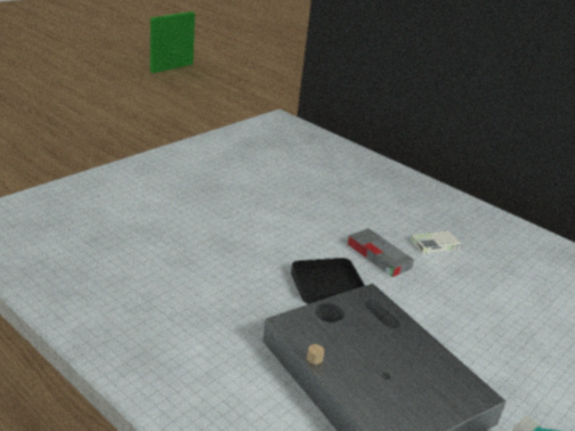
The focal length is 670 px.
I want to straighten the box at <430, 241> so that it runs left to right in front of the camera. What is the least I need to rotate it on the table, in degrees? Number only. 20
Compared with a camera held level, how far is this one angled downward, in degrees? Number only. 31
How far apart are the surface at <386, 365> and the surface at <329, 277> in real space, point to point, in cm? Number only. 18.5
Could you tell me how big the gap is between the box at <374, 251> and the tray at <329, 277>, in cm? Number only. 3.5
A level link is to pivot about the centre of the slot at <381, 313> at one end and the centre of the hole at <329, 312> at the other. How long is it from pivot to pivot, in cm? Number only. 5.7
